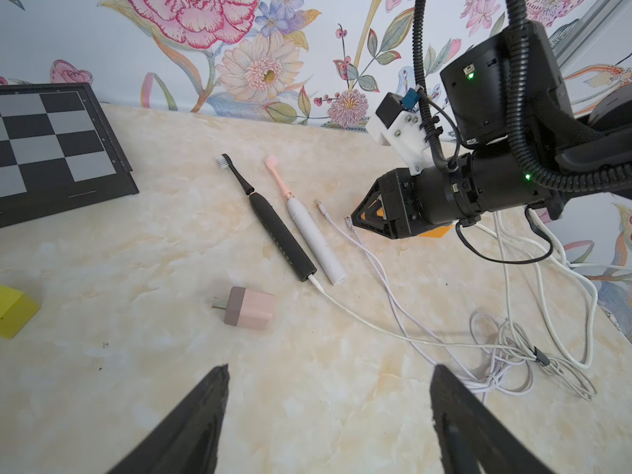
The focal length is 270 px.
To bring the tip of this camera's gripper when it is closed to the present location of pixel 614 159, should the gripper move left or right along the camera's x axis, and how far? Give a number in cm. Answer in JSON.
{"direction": "right", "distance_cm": 16.4}

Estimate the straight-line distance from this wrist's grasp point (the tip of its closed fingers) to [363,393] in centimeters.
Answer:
23.3

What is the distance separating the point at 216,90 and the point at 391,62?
1.080 ft

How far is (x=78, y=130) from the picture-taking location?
0.319 meters

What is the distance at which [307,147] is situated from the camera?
492 millimetres

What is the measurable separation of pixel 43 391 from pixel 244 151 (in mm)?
340

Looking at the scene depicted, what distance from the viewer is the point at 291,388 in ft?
0.912

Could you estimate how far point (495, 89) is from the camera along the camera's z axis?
173mm

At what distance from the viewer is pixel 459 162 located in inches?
9.02

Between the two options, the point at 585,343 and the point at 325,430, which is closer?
the point at 325,430

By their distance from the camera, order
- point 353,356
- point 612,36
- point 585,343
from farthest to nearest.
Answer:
1. point 612,36
2. point 585,343
3. point 353,356

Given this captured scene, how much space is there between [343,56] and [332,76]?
36 mm

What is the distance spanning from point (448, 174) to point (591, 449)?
41.4 cm

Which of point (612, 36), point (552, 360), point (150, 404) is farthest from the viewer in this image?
point (612, 36)

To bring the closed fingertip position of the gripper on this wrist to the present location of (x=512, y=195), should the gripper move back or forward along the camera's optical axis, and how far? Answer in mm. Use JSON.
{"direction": "forward", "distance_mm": 100}

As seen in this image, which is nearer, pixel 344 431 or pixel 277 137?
pixel 344 431

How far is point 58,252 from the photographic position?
0.282 metres

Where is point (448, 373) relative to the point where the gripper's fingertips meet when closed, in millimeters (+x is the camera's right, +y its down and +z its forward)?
(38, -6, -10)

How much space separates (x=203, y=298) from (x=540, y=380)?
47.4 cm

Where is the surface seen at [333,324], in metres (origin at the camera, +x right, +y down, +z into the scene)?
(0.022, 0.099, 0.326)

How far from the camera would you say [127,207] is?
1.081ft

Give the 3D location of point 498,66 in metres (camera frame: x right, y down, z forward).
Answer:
(0.122, -0.106, 0.168)

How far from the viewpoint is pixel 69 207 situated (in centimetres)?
30.5

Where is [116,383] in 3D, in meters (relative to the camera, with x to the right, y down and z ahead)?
(-0.171, 0.118, 0.242)

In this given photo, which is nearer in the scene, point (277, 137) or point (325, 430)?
point (325, 430)

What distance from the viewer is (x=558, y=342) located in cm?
41.4

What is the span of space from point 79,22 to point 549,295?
827 mm
